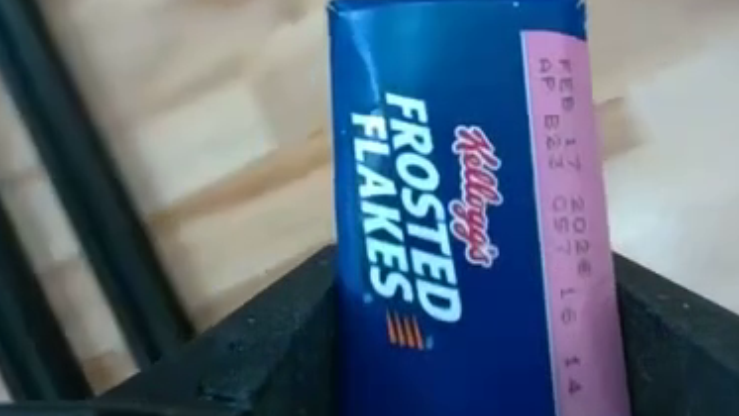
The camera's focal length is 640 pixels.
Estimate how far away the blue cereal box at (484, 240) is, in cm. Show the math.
True span ≈ 3.6 cm
Opposite edges: (339, 242), (607, 240)
Span in pixels = √((607 − 339)² + (242 − 240)²) = 268 px
Depth = focal length × true span ÷ span in pixels = 640 × 3.6 ÷ 268 = 8.6 cm
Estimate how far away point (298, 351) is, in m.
0.073
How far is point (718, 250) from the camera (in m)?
0.256
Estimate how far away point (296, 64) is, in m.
0.270
